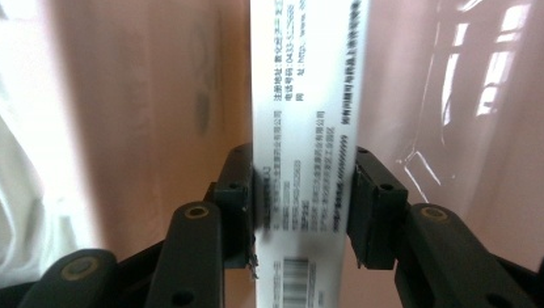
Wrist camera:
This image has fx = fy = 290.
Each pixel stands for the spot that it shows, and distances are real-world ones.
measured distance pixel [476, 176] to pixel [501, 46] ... 7.3 cm
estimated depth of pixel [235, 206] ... 7.6 cm
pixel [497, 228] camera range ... 18.2 cm
